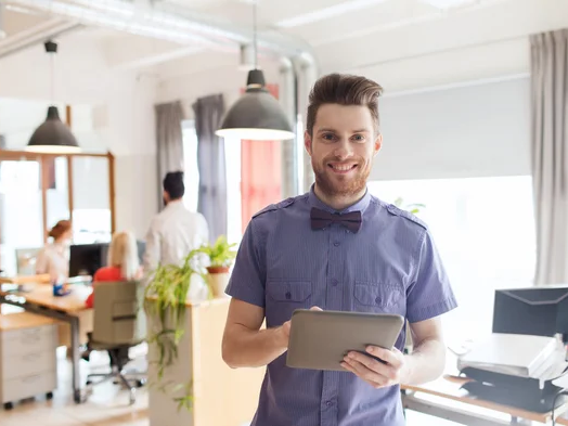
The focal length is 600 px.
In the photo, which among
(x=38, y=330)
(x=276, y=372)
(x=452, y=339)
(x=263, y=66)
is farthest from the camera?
(x=263, y=66)

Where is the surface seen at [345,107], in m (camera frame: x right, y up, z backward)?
(0.15, 0.26, -1.48)

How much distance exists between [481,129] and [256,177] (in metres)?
2.78

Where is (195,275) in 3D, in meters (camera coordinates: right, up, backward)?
(-0.60, -0.43, -4.09)

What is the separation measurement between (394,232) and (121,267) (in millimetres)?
3604

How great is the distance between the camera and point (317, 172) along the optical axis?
1.52 meters

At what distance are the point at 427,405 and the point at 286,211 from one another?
1554mm

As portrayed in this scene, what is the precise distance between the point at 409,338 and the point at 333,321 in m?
2.10

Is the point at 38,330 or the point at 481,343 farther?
the point at 38,330

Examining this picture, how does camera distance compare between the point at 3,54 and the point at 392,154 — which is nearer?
the point at 392,154

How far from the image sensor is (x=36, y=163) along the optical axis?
7781 millimetres

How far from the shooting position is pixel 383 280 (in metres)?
1.51

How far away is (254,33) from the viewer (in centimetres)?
541

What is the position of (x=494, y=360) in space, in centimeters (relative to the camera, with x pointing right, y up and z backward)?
(84, -59, -237)

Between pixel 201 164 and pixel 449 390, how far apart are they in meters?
5.62

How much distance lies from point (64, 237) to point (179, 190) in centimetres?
191

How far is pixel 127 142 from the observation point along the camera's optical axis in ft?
26.9

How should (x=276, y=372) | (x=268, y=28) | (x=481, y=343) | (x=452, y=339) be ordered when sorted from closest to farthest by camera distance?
1. (x=276, y=372)
2. (x=481, y=343)
3. (x=452, y=339)
4. (x=268, y=28)

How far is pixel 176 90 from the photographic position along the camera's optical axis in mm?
8207

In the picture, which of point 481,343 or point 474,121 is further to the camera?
point 474,121

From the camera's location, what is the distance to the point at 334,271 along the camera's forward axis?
4.98ft

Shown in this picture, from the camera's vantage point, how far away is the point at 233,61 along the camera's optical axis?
7.20 metres

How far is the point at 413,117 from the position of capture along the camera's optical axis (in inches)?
225
